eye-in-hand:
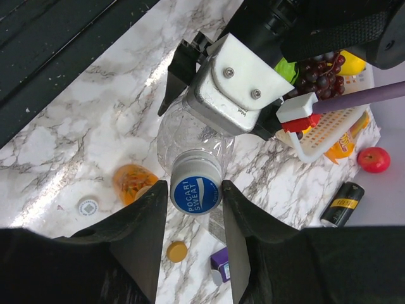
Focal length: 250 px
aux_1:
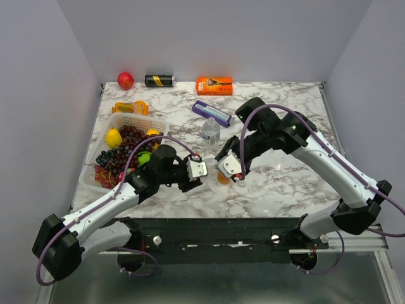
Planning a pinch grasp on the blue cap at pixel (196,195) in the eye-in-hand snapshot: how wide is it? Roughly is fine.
0.03 metres
